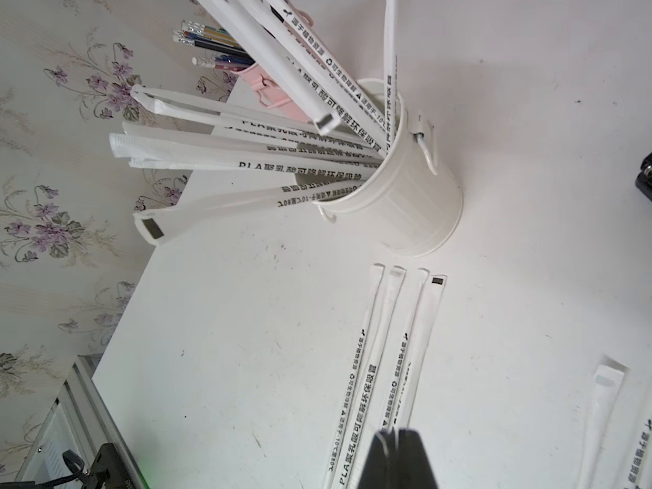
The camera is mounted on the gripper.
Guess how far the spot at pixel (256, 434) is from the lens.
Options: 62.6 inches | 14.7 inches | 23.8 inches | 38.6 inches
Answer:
14.7 inches
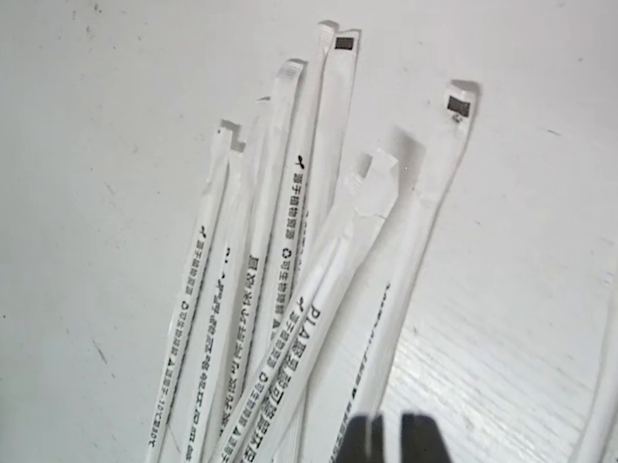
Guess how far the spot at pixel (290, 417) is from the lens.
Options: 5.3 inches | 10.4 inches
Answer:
10.4 inches
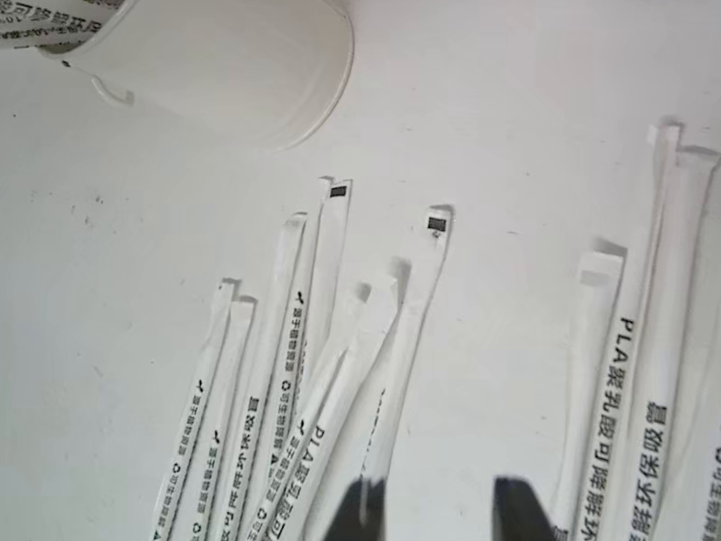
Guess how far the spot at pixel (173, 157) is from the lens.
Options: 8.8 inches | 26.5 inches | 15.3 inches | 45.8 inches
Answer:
15.3 inches
